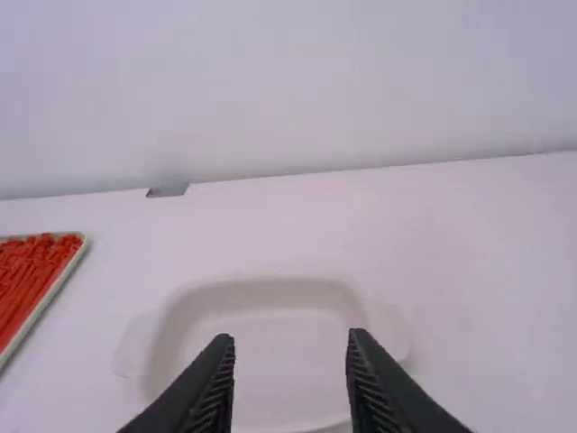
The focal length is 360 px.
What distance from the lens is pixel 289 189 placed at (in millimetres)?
536

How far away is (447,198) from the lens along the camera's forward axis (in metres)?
0.477

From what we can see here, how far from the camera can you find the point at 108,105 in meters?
0.529

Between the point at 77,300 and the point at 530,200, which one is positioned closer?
the point at 77,300

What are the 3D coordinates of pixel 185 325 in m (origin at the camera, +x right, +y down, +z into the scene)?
(-0.101, 0.101, 0.342)

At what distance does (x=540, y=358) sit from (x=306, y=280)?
0.208m

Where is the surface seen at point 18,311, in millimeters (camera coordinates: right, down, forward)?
(-298, 100, 384)

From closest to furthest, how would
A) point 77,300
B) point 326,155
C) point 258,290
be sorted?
1. point 258,290
2. point 77,300
3. point 326,155

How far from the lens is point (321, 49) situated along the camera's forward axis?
1.541 feet

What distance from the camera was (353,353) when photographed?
86 millimetres

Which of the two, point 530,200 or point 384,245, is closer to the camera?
point 384,245

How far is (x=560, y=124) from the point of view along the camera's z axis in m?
0.521

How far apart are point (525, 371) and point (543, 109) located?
0.402 metres

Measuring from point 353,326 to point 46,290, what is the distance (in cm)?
35.1

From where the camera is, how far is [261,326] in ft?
1.135

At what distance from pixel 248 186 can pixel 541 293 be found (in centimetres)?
39.8

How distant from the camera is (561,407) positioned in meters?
0.261

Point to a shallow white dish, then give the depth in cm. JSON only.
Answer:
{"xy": [262, 311], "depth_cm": 35.7}
